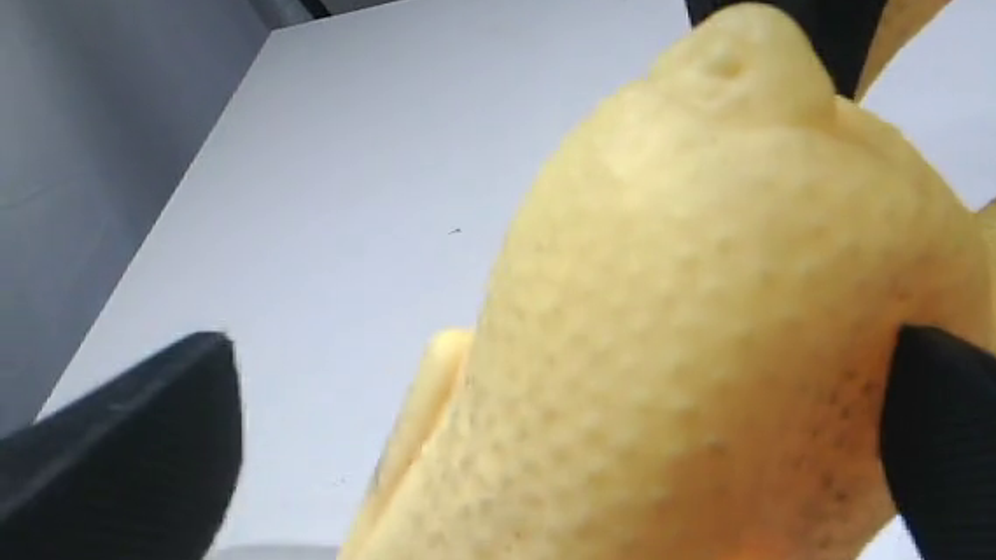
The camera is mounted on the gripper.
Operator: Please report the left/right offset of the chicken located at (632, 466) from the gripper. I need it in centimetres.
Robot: right 0.6
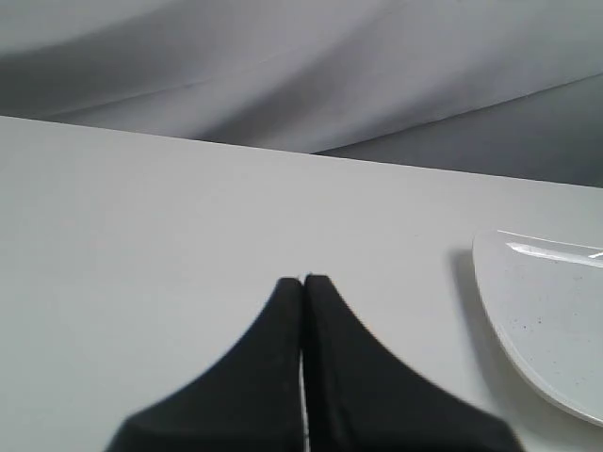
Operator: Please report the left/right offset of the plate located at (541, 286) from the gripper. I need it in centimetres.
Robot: right 22.3
